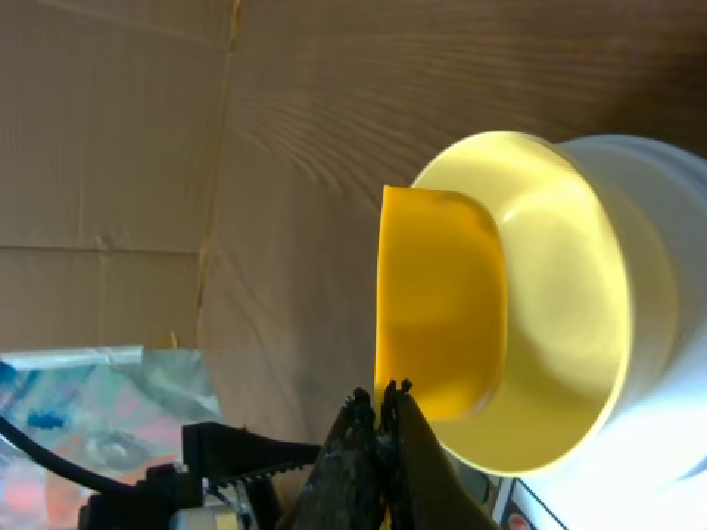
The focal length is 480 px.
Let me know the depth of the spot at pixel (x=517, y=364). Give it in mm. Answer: 202 millimeters from the camera.
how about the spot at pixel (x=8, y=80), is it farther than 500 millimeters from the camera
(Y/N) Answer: Y
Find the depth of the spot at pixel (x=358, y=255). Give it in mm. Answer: It's roughly 417 millimeters from the lens.
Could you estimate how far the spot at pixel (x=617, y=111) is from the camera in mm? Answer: Looks like 213 millimeters.
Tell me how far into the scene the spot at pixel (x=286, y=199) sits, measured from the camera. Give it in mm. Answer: Approximately 572 millimeters.
